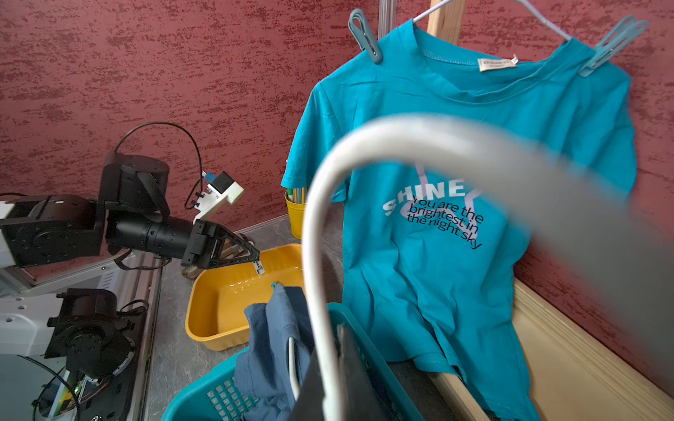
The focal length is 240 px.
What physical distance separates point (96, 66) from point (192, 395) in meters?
0.572

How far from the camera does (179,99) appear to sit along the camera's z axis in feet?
1.757

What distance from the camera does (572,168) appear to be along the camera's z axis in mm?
332

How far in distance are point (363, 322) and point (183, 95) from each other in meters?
0.598

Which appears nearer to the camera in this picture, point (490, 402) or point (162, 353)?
point (490, 402)

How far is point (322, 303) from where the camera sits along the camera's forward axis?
7.0cm

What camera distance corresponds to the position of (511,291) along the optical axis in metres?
0.437

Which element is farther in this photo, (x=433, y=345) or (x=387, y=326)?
(x=387, y=326)

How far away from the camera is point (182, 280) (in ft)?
1.867

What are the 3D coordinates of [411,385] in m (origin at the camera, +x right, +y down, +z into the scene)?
(0.126, 0.268, 0.378)

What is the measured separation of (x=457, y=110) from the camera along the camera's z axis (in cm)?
31.2

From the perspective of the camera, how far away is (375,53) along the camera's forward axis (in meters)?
0.286

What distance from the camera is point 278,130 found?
66.6 centimetres

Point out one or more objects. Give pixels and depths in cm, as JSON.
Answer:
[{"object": "grey-blue clothespin", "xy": [364, 36], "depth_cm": 27.3}]

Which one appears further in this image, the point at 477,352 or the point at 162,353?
the point at 162,353

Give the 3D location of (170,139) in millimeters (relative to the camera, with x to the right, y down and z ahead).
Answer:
(-388, -149, 564)

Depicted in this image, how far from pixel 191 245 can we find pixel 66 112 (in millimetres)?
418

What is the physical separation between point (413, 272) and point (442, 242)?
0.077 m
